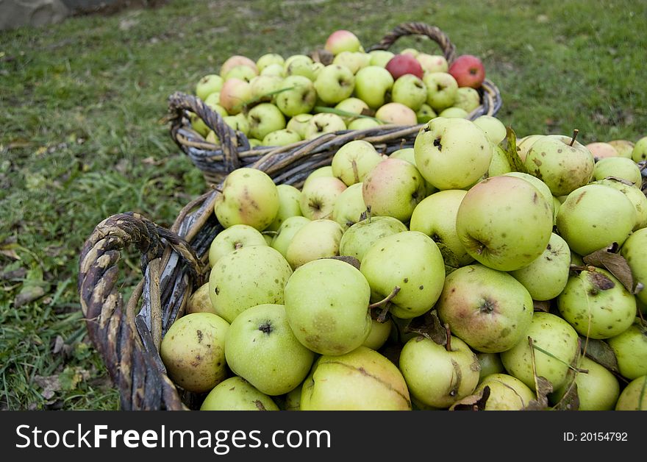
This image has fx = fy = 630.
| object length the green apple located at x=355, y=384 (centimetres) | 7.6 |
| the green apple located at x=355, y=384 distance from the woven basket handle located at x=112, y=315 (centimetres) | 18.4 |
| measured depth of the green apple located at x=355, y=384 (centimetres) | 46.5 |
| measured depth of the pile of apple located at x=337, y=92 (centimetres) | 94.0 |
